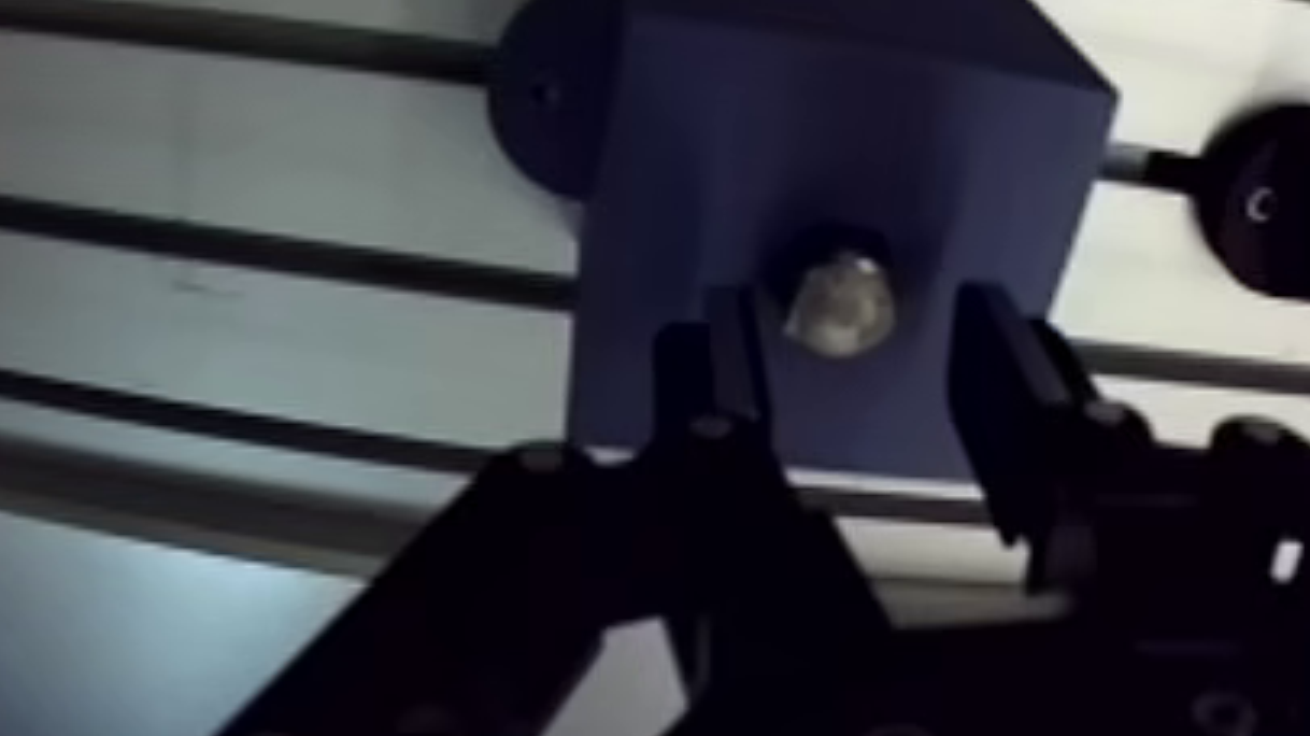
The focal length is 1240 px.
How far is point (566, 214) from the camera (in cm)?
26.2
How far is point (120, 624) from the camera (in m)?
0.30
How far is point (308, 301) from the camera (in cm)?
27.1
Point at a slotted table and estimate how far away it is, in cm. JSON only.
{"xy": [182, 114], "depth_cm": 25.0}
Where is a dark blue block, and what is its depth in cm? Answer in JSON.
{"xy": [843, 114], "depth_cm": 17.8}
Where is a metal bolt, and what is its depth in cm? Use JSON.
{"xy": [837, 298], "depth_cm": 18.1}
